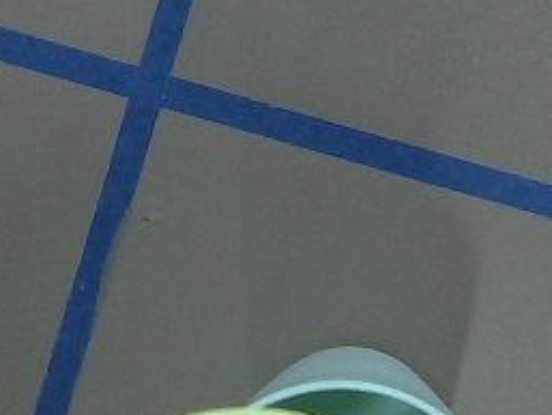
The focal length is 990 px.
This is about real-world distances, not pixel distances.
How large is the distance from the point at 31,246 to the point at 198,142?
5.9 centimetres

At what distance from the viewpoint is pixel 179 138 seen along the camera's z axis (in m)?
0.31

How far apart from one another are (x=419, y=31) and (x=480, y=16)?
0.02m

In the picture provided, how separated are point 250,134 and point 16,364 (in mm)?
99

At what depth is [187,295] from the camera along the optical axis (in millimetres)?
310

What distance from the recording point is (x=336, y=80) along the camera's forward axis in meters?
0.30

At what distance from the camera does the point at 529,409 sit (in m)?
0.30

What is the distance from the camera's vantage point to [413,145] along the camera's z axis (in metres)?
0.30

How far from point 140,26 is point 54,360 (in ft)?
0.34

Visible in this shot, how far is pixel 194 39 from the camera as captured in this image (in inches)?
11.98

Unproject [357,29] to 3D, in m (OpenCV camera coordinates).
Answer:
(0.025, -0.055, 0.300)

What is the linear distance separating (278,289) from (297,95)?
5.9cm

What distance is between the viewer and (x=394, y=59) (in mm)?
300

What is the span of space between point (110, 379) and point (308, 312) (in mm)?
63

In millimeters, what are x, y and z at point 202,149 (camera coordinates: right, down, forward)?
(-22, -18, 307)

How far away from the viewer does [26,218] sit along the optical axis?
1.027 ft

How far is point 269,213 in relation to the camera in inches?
12.07

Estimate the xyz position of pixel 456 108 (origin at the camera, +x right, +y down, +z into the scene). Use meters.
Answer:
(0.055, -0.030, 0.299)
